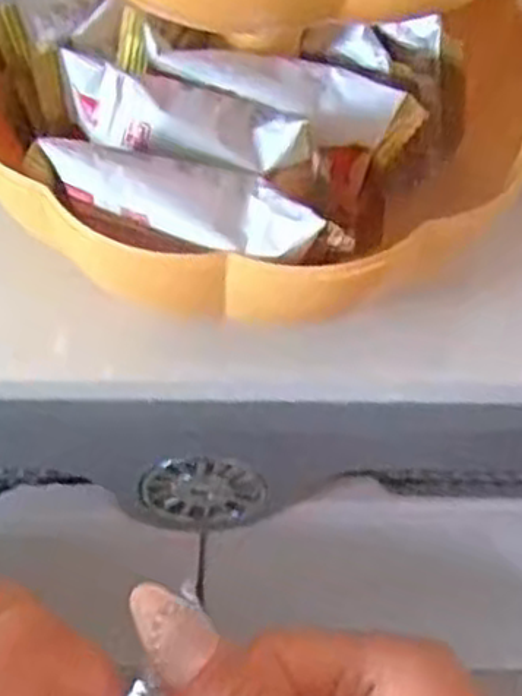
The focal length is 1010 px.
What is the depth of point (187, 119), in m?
0.272
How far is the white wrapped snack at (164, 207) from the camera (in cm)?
26.3
